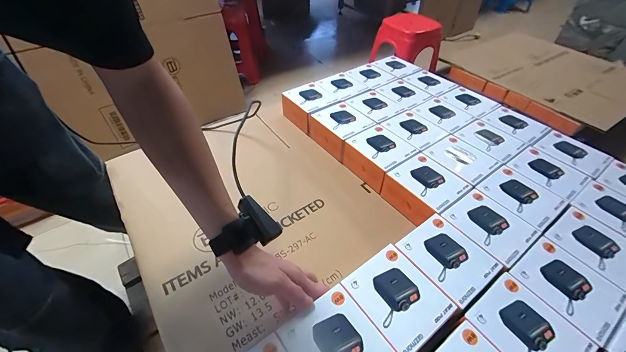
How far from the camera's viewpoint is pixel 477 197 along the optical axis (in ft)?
1.57

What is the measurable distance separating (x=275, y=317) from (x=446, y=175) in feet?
1.22

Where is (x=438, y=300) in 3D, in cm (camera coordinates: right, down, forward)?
(15.8, 15.8, 36.1)

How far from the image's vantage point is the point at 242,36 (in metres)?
1.67

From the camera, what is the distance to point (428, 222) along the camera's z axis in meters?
0.44

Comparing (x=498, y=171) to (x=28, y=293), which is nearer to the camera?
(x=28, y=293)

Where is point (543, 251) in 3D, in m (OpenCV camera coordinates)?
(0.331, 0.109, 0.411)

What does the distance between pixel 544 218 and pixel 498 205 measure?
65mm

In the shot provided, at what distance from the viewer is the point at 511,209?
462mm

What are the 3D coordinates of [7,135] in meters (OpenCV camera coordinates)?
(-0.453, -0.060, 0.424)

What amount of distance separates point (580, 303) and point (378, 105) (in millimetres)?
475

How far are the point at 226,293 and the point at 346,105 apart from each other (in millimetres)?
457

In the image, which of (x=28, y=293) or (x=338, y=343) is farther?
(x=28, y=293)

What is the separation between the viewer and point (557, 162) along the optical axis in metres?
0.54

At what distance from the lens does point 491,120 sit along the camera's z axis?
627 mm

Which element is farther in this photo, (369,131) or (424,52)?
(424,52)

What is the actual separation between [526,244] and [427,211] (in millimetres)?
142

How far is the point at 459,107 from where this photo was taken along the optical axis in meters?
0.66

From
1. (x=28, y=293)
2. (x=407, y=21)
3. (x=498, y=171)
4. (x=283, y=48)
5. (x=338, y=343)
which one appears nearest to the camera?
(x=338, y=343)

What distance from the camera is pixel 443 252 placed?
408 millimetres

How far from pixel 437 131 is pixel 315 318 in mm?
452

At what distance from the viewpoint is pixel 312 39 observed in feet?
8.46

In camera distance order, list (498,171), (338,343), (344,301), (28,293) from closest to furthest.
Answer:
1. (338,343)
2. (344,301)
3. (28,293)
4. (498,171)
